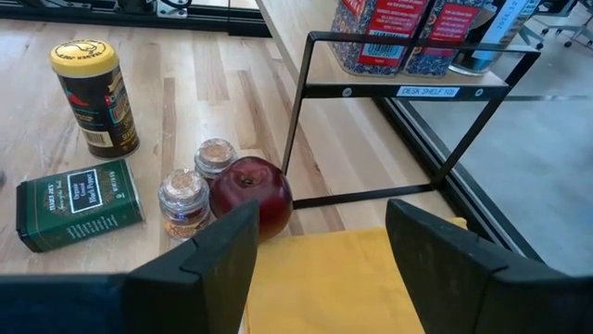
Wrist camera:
Given a maximum fingertip travel of 26 centimetres, is the yellow board at pixel (328,288) within reach of the gripper? yes
Compared to the yellow board at pixel (328,288), does the green tin at pixel (77,204) lie to the left or the right in this wrist-camera image? left
Taking the red apple as reference, does the green tin at pixel (77,204) lie to the right or left of it in the picture? left
